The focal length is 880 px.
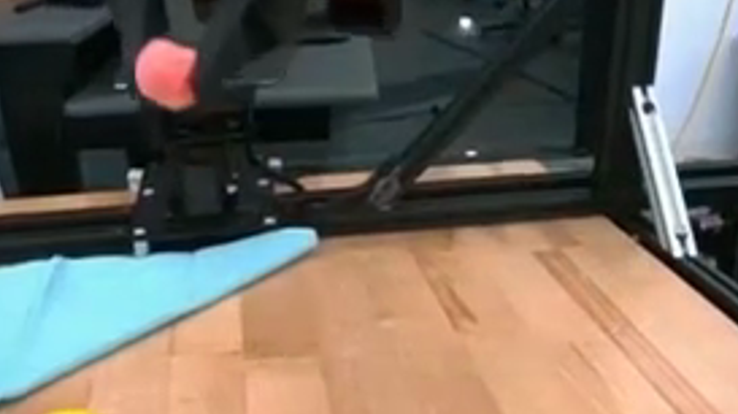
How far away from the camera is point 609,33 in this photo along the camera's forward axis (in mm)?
754

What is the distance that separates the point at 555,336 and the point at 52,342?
13.25 inches

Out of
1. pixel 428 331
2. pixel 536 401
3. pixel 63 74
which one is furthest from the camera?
pixel 63 74

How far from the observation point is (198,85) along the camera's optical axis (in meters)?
0.385

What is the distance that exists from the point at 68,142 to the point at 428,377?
663 mm

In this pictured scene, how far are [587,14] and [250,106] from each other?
294 millimetres

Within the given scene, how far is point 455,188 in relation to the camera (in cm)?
81.7

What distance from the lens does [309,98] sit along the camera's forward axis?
103.0 cm

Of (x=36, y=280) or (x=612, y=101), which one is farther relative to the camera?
(x=612, y=101)

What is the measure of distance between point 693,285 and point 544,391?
0.726 feet

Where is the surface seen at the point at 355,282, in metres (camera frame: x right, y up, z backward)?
(-0.011, -0.059, -0.668)

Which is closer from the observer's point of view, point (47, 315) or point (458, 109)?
point (47, 315)

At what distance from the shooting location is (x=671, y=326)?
59.3 centimetres

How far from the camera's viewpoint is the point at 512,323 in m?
0.600

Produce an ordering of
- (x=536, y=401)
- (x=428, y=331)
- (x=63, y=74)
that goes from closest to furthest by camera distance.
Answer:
1. (x=536, y=401)
2. (x=428, y=331)
3. (x=63, y=74)

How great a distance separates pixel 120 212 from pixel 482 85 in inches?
13.25

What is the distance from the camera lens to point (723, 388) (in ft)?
1.690

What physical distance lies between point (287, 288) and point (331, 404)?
171 mm

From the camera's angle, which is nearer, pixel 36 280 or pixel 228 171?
pixel 36 280

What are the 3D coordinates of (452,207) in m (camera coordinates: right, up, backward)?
(0.073, -0.002, -0.782)

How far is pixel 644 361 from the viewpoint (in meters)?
0.548

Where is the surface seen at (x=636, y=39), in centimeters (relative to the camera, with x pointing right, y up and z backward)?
(21.9, 13.5, -74.7)

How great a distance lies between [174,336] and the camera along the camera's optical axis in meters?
0.588
